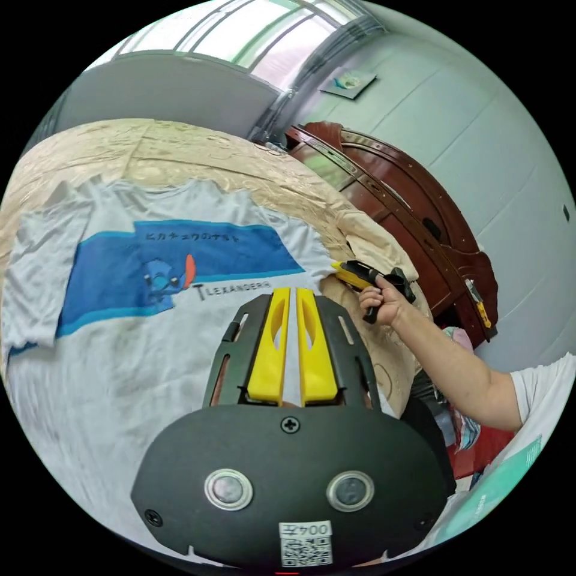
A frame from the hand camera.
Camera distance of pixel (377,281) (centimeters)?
44.5 cm.
